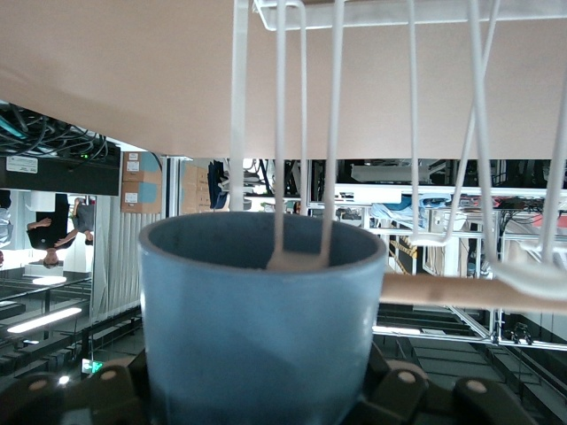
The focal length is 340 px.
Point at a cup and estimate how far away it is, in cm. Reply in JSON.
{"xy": [251, 344], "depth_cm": 9.2}
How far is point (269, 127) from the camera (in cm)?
56.5
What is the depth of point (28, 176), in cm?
67.5
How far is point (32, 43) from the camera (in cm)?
30.1
